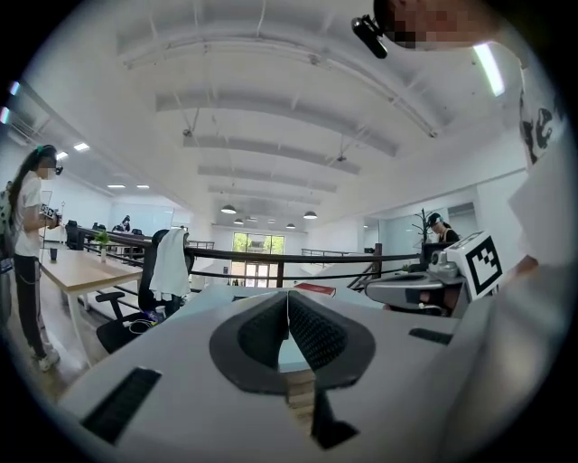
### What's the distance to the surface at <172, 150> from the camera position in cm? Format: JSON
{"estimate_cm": 267}

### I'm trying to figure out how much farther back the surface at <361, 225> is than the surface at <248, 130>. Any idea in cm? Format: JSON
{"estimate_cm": 186}

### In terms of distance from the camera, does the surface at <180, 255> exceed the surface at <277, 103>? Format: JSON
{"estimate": false}

